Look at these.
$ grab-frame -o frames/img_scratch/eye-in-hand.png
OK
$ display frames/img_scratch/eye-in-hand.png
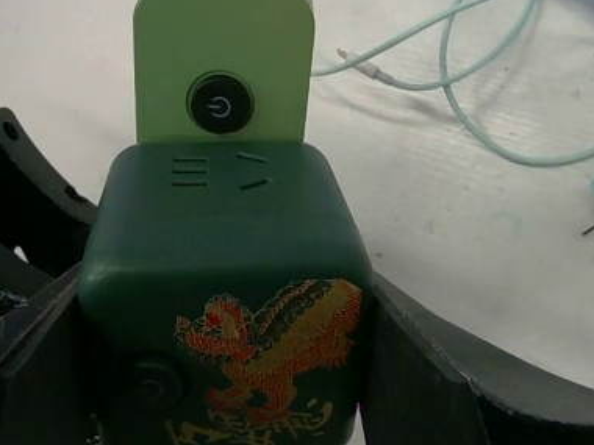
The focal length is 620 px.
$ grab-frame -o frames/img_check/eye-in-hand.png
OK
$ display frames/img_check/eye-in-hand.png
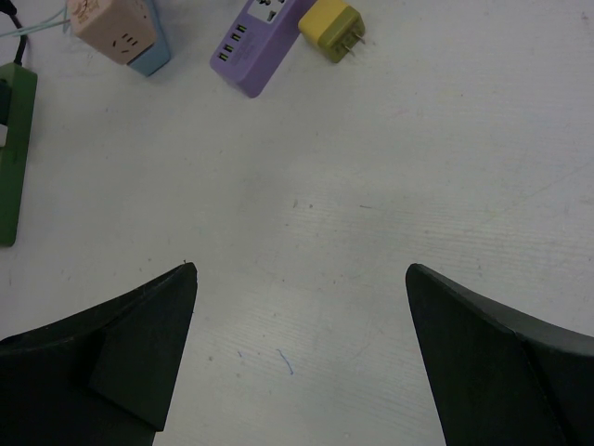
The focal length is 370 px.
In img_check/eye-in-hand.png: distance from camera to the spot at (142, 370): 0.101 m.
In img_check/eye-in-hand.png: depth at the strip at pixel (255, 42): 0.330 m.
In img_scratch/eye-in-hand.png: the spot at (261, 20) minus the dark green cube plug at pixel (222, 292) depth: 0.032 m.
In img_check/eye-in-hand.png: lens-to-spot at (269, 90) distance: 0.352 m.
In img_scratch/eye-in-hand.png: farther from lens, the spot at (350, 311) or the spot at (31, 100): The spot at (31, 100).
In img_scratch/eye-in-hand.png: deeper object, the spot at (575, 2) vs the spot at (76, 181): The spot at (76, 181).
